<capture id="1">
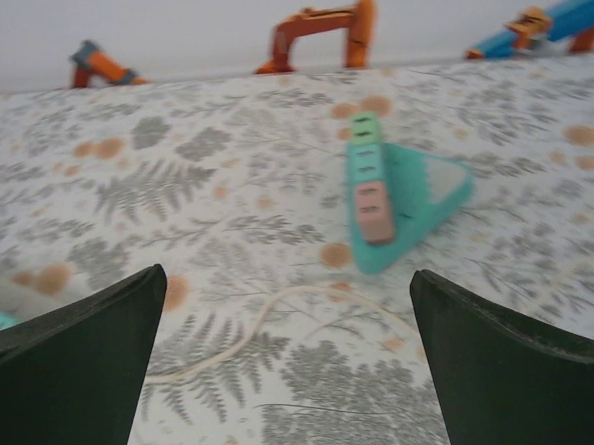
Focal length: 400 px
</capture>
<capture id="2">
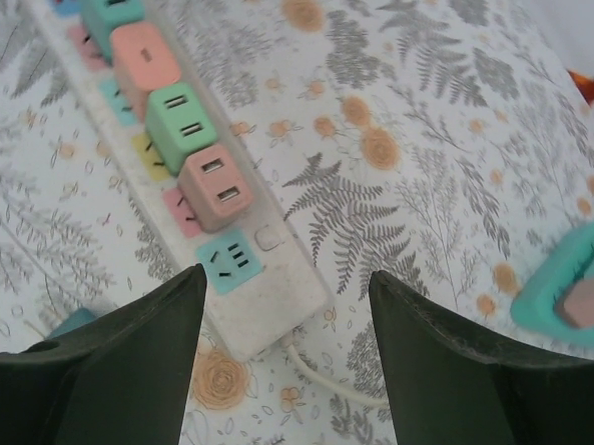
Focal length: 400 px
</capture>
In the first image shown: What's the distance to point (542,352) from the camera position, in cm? 7.3 cm
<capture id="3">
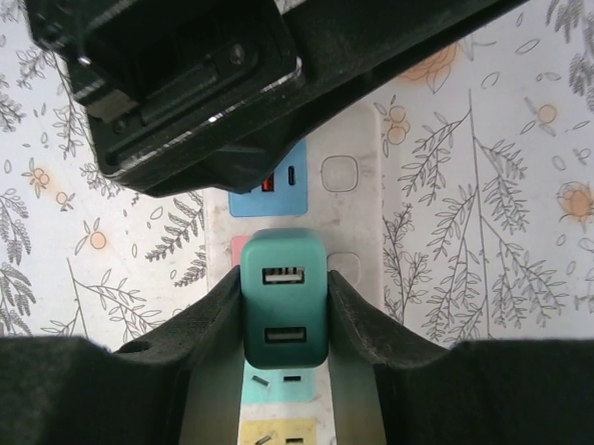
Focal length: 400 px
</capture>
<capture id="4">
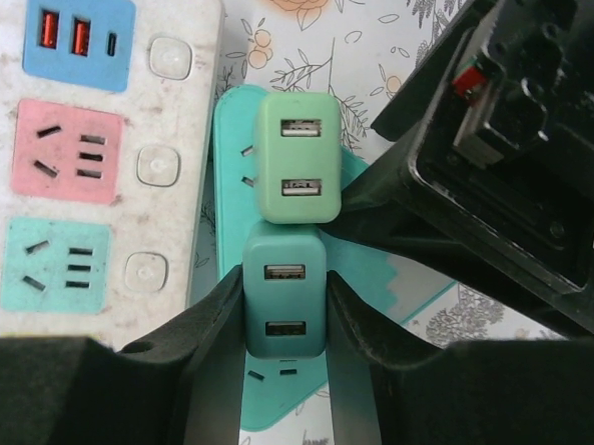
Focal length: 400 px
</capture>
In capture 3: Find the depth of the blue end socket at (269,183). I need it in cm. 16.9 cm
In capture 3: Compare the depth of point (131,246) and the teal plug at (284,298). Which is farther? point (131,246)
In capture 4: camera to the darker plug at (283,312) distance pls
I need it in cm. 11.8 cm
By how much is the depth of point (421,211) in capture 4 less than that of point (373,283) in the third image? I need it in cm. 8.1 cm
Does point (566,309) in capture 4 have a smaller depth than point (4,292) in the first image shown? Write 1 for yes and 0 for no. 1
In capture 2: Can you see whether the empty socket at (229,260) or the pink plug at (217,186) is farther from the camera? the empty socket
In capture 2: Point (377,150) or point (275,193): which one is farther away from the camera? point (377,150)
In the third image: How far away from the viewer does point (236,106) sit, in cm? 8.0 cm
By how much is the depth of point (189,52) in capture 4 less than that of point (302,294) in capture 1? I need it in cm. 23.0 cm
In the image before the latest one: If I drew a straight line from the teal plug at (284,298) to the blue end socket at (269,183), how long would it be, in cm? 6.7 cm
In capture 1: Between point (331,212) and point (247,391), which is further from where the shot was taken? point (331,212)
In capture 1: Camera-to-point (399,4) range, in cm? 49.0 cm
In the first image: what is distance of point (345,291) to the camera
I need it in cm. 37.5 cm
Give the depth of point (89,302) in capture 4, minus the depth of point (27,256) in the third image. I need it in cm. -5.1 cm
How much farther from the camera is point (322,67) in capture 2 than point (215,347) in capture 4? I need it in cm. 28.8 cm
